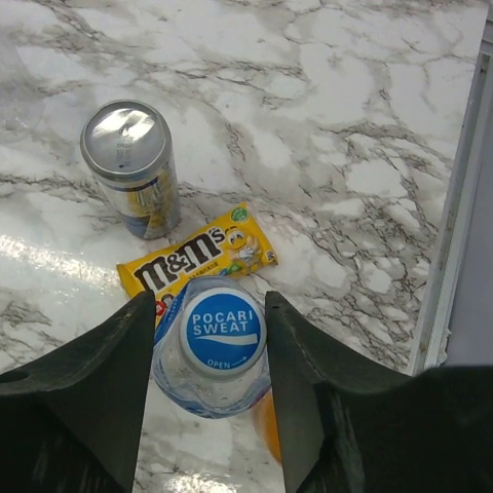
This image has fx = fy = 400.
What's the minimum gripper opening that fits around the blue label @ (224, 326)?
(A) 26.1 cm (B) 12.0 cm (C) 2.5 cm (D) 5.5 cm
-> C
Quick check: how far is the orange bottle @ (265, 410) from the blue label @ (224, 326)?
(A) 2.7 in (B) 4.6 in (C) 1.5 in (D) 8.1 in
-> D
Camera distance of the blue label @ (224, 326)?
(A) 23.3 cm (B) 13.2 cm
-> B
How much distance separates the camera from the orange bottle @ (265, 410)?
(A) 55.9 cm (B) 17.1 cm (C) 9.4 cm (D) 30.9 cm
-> D
